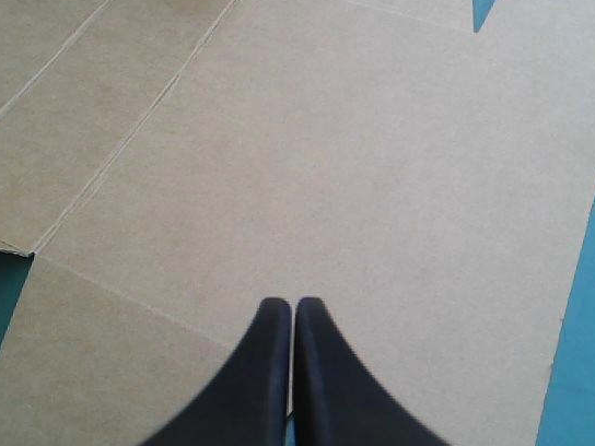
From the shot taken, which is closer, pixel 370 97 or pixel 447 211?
pixel 447 211

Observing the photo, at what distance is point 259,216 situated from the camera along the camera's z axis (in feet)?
1.060

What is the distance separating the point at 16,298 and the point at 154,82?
16.9cm

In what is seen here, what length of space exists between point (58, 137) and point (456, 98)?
267 millimetres

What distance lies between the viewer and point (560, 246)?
0.309 metres

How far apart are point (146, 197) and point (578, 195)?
25.8 cm

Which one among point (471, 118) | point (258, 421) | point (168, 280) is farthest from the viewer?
point (471, 118)

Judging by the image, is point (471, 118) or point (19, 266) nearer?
point (19, 266)

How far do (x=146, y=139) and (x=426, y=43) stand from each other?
0.209 m

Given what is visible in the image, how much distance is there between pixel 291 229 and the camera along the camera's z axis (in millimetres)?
319

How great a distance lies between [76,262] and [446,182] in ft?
0.737

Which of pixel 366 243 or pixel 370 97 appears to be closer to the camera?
pixel 366 243

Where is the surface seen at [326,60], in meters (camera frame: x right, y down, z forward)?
(0.021, -0.116, 0.381)

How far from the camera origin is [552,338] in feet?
0.936

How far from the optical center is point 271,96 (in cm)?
36.7

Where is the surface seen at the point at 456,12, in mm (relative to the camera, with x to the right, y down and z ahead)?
(118, -157, 399)

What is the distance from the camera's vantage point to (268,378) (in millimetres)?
86

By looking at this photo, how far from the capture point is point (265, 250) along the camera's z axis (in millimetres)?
313

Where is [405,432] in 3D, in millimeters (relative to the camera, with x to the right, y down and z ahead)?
(14, 27, 73)

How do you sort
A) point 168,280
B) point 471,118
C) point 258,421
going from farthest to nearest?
point 471,118 > point 168,280 > point 258,421

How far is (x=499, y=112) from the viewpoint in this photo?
1.161 ft

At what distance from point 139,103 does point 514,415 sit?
0.963 feet

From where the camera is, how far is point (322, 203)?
326mm
